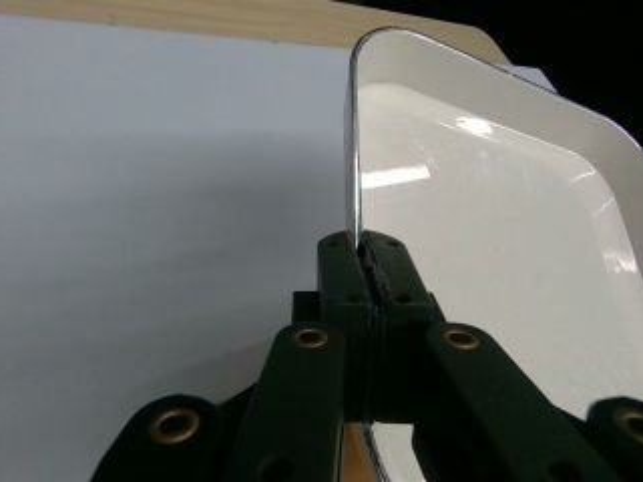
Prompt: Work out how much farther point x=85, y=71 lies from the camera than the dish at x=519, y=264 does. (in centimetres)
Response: Something like 5.0 centimeters.

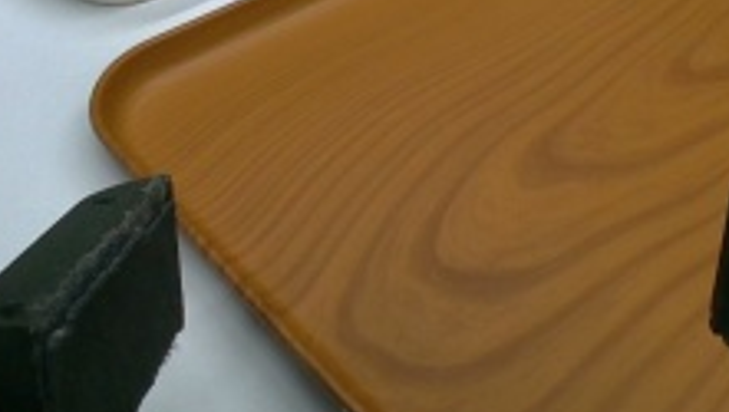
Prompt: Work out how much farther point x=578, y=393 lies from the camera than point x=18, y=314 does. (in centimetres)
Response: Something like 10.9 centimeters.

